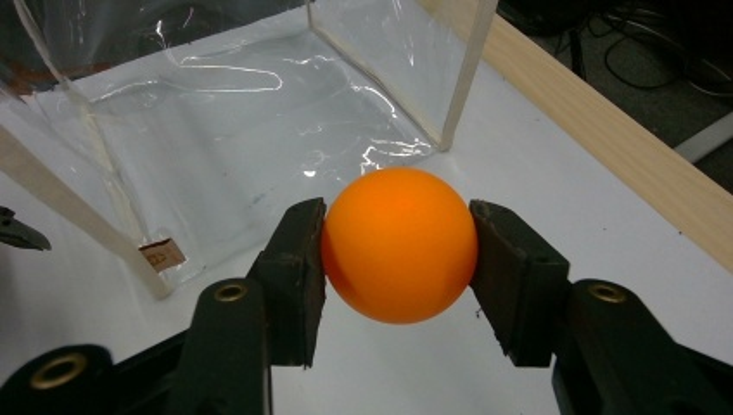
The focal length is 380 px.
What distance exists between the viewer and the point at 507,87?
0.366 metres

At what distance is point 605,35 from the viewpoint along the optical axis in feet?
4.718

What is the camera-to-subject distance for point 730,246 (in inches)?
12.20

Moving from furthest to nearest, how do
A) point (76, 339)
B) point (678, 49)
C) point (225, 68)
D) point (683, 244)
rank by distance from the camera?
point (678, 49), point (225, 68), point (683, 244), point (76, 339)

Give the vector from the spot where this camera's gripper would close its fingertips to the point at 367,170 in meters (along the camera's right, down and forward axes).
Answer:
(-0.008, -0.036, 0.195)

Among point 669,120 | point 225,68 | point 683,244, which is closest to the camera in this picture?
point 683,244

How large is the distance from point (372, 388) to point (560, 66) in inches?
15.41

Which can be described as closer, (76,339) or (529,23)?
(76,339)

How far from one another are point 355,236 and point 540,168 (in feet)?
0.924

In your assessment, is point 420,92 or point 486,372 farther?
point 420,92

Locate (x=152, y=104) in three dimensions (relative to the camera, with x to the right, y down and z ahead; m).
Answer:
(-0.189, -0.091, 0.331)

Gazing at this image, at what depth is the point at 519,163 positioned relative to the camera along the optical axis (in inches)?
12.55

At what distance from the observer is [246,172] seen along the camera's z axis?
0.302m

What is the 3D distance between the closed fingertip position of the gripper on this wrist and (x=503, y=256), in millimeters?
41

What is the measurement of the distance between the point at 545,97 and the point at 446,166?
16.3cm

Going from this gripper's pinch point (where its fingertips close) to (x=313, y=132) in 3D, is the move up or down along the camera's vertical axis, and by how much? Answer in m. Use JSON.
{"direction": "up", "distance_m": 0.071}

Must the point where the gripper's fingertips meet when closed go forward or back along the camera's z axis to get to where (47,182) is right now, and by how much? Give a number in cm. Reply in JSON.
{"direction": "forward", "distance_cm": 3.0}

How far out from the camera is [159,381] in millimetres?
64

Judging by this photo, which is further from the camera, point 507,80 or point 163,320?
point 507,80

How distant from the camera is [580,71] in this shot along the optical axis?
131.3 centimetres

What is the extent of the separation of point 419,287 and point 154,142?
1.008ft

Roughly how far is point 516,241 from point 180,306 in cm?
23.7

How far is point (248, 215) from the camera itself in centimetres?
28.2

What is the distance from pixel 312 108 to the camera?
339 millimetres

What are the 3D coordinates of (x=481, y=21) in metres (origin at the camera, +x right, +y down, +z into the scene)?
(0.069, -0.110, 0.222)

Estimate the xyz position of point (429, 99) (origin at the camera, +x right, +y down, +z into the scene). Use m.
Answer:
(0.059, -0.100, 0.349)

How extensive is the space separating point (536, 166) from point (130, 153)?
33.8 cm
